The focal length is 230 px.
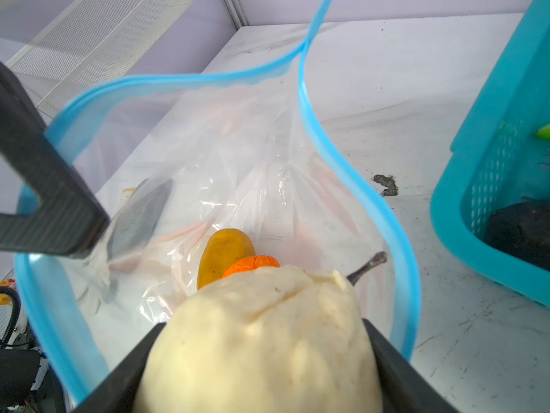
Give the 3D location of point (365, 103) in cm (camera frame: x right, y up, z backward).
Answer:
(12.5, 13.6, -33.1)

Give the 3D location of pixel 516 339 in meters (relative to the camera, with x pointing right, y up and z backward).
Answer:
(0.173, -0.089, -0.183)

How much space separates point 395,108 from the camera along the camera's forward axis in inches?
12.15

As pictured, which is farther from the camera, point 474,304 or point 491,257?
point 474,304

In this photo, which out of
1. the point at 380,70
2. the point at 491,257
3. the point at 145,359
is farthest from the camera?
the point at 380,70

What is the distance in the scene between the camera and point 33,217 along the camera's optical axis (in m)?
0.061

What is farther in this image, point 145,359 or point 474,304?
point 474,304

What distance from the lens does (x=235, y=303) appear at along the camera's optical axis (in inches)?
2.78

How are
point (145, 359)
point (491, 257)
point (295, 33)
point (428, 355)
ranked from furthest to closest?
1. point (295, 33)
2. point (428, 355)
3. point (491, 257)
4. point (145, 359)

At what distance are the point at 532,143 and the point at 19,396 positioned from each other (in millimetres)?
640

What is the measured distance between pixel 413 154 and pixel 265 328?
0.274 meters

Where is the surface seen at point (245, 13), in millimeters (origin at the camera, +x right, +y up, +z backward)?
(-81, 489, -608)

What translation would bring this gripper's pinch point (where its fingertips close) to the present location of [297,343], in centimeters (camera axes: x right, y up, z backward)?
(1.4, 1.2, 3.0)

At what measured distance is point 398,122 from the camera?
0.297 meters

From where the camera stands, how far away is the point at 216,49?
0.620 m

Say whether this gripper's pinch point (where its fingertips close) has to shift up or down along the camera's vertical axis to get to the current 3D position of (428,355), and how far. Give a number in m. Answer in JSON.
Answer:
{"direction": "down", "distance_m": 0.061}

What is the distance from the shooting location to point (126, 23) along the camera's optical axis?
1.136ft

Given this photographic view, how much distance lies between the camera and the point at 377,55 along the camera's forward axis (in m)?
0.364

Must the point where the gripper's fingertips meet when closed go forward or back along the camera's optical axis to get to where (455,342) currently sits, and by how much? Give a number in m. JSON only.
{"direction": "forward", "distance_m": 0.097}

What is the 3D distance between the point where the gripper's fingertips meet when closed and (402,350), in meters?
0.075

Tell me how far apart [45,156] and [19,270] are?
3.6cm

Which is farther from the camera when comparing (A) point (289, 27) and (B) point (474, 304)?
(A) point (289, 27)

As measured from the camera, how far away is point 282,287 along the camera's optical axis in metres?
0.079

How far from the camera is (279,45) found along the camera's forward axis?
48.6 cm

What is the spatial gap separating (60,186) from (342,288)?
96 mm

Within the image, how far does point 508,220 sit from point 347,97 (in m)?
0.244
